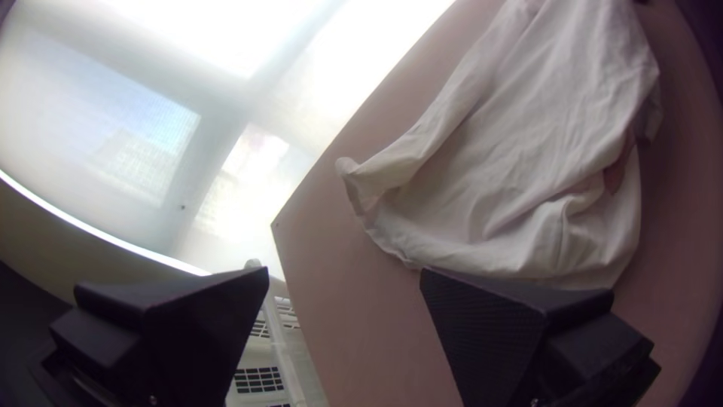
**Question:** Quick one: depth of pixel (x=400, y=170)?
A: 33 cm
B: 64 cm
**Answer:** A

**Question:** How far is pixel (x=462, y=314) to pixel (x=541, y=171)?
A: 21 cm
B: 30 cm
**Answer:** A

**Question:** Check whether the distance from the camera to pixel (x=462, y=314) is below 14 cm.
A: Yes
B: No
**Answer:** A

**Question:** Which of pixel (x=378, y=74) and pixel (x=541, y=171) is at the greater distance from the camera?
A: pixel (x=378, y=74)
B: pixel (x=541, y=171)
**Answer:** A

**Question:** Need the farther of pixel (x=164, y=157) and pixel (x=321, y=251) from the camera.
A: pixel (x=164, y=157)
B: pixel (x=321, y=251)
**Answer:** A

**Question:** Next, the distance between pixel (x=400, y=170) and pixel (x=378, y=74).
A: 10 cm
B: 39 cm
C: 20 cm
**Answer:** B

